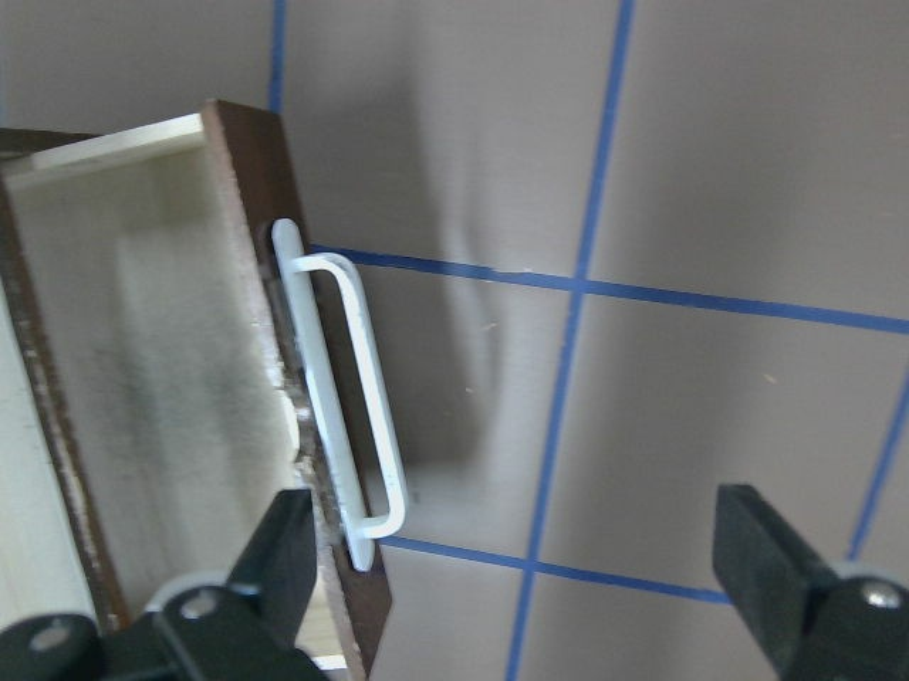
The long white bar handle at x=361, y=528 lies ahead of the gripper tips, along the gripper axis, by 18.6 cm.
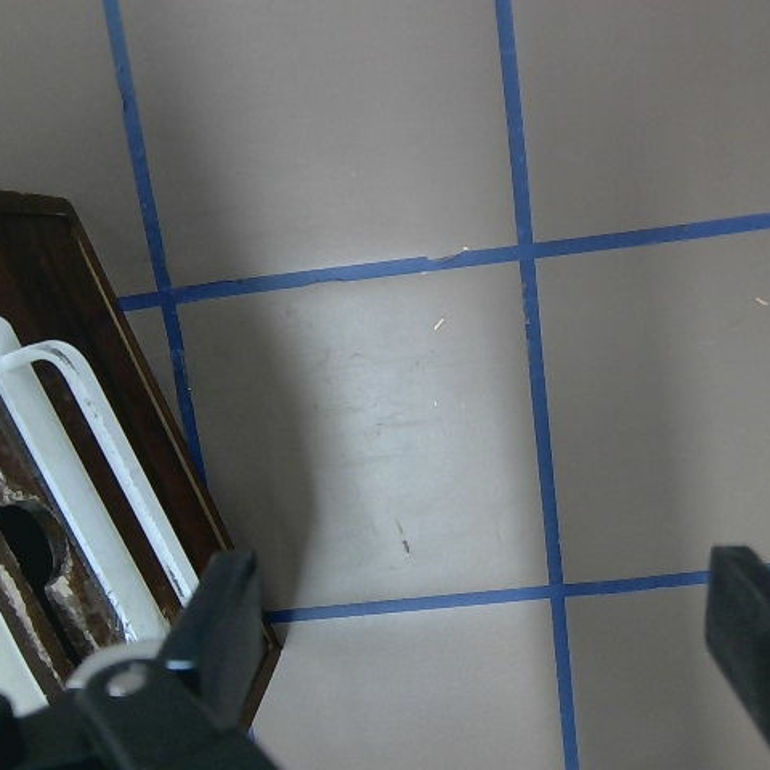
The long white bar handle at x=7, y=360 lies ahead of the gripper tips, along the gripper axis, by 18.0 cm.
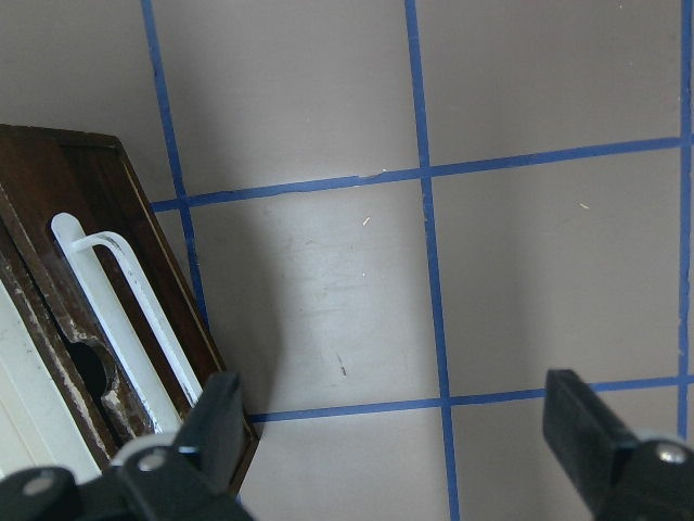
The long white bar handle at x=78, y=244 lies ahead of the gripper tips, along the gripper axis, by 18.3 cm.
